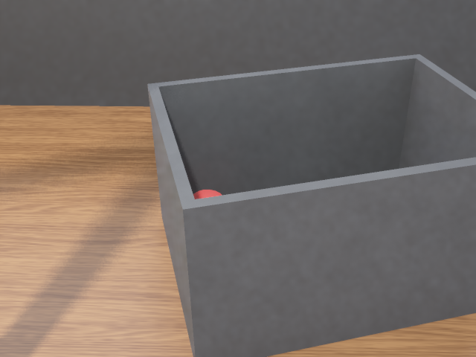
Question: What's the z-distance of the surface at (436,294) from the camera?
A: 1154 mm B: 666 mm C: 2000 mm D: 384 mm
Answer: B

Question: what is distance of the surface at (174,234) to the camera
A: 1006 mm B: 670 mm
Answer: B

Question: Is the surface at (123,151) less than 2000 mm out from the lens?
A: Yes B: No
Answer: A

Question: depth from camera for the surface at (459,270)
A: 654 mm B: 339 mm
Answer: A

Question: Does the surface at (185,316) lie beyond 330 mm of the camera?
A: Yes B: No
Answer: A

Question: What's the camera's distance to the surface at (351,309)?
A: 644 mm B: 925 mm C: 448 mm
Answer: A

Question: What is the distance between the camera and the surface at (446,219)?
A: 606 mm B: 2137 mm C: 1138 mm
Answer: A

